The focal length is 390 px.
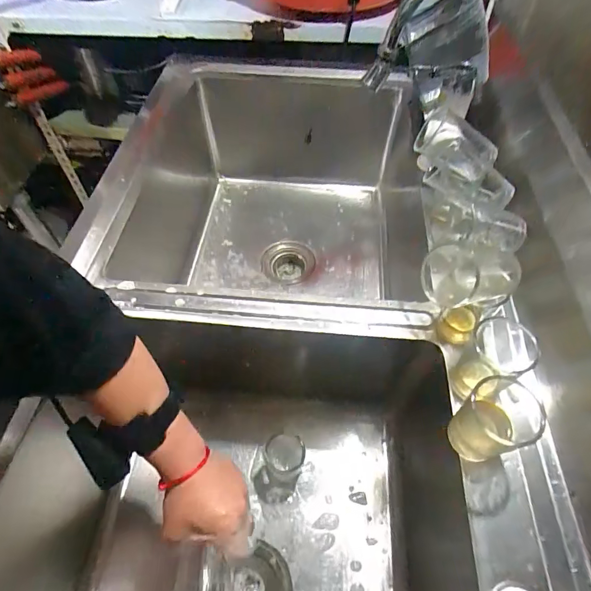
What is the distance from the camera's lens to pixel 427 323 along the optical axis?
44.3 centimetres

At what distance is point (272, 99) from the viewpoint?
858 mm

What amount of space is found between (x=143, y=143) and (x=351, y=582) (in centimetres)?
102.1

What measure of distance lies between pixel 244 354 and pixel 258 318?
0.087 m

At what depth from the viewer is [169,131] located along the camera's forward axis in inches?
37.11

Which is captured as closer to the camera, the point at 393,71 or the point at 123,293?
the point at 123,293

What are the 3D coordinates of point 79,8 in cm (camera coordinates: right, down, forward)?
(-41.8, -55.6, 74.6)

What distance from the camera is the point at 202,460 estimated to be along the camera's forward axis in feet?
1.306

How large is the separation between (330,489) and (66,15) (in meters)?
0.999

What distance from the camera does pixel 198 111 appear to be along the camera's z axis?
0.860 metres

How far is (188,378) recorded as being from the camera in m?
0.565

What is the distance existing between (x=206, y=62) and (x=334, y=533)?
87.2 cm

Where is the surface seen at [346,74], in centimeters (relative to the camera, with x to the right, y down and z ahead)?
(9.9, -42.7, 74.1)

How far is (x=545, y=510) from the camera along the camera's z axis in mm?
328

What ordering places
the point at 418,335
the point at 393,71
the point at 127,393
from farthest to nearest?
1. the point at 393,71
2. the point at 418,335
3. the point at 127,393

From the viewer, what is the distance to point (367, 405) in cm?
59.9

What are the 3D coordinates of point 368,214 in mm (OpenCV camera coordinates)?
(170, -191, 900)

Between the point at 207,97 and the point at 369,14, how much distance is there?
365 millimetres

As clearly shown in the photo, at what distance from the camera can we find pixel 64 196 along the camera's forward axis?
112.4cm

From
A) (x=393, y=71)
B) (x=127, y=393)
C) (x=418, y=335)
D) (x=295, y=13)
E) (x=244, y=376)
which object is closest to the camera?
(x=127, y=393)

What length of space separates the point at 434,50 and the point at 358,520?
2.099ft

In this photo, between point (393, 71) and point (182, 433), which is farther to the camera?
point (393, 71)
